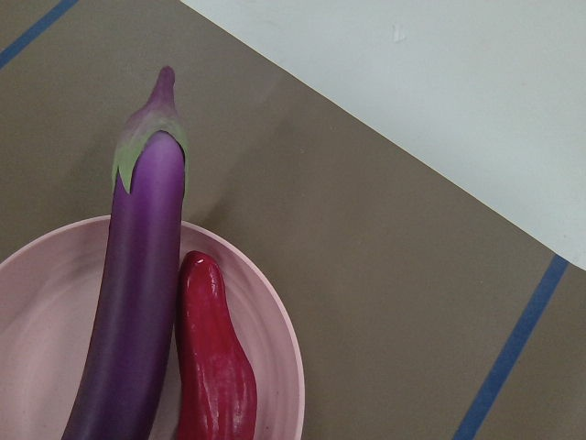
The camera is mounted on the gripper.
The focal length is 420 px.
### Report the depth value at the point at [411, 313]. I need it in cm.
27.1 centimeters

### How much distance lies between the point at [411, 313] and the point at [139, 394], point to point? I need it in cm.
16.5 centimeters

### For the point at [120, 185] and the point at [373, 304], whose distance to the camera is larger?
The point at [373, 304]

